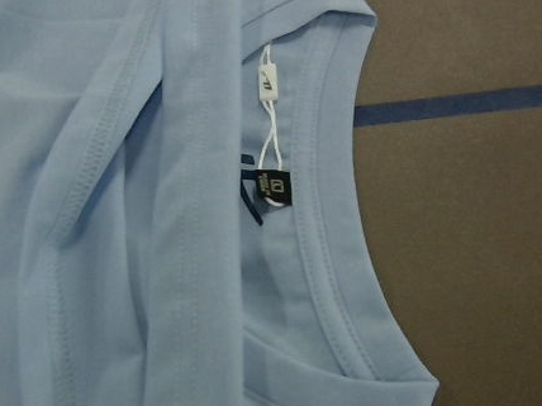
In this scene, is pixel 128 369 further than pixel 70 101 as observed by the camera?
No

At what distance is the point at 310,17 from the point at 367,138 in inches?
2.68

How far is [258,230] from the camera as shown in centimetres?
22.8

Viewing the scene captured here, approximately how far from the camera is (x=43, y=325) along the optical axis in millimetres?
224

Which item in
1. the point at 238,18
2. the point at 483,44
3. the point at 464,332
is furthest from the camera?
the point at 238,18

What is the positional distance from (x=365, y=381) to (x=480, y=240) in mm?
67

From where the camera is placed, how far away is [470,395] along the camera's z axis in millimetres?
195

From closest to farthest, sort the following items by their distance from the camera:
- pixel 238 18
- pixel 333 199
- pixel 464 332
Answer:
pixel 464 332, pixel 333 199, pixel 238 18

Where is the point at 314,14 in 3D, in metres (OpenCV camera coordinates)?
(0.020, -0.085, 0.270)

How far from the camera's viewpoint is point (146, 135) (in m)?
0.255

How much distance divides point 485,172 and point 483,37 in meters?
0.065

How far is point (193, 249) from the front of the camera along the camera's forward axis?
0.750 feet

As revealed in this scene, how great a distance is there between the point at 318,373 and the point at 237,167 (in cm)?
8.9

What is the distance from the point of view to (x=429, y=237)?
22.0 centimetres

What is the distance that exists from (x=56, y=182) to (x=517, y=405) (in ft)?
0.649

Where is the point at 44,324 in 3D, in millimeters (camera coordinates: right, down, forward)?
(-88, 48, 224)

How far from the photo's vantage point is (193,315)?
0.218 m

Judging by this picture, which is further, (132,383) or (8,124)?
(8,124)

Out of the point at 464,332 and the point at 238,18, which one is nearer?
the point at 464,332

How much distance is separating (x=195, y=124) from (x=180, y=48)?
0.145ft

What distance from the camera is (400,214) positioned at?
8.88 inches

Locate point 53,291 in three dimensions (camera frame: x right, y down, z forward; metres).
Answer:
(-0.087, 0.035, 0.230)

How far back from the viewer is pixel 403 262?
0.217 metres
